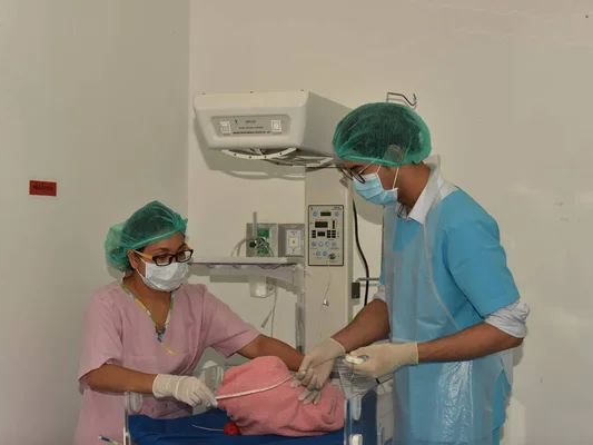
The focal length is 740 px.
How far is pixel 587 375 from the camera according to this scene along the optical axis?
2.79 meters

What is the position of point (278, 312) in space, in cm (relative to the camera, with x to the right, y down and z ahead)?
(-8, 39, 324)

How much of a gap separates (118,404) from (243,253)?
121cm

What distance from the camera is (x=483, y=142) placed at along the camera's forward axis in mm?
2936

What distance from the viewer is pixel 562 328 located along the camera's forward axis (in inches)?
111

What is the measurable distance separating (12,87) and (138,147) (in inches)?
31.1

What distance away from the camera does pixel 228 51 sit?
3.27 metres

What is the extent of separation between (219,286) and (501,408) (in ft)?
5.39

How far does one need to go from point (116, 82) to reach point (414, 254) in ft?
4.68

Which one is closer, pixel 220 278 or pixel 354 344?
pixel 354 344

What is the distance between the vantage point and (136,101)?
2905mm

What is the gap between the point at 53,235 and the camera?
236cm

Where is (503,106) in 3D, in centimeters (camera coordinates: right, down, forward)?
(81, -46, 291)

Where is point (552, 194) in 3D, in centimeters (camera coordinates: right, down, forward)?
(98, -11, 284)

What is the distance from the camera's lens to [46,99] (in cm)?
232

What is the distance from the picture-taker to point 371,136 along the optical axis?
187 centimetres

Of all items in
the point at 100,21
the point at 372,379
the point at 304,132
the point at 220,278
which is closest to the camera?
the point at 372,379

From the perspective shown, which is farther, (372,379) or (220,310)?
(220,310)

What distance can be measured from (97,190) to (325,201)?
0.82m

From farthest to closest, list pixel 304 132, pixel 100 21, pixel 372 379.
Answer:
pixel 100 21, pixel 304 132, pixel 372 379

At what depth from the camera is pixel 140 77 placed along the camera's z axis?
116 inches

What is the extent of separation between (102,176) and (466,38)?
1526 mm

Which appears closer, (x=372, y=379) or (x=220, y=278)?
(x=372, y=379)
